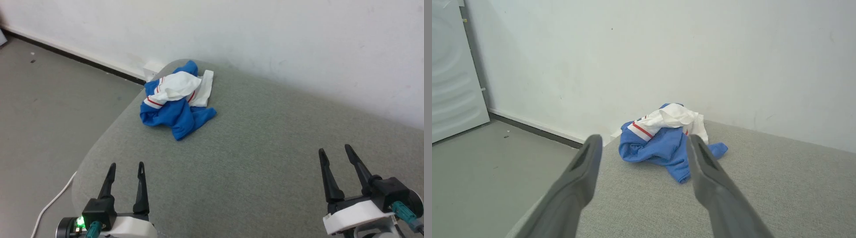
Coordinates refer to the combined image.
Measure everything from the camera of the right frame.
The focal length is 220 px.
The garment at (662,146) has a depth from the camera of 356 millimetres.
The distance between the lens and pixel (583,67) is 904 millimetres.
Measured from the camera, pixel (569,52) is 909 millimetres away.
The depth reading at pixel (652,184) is 344 millimetres.
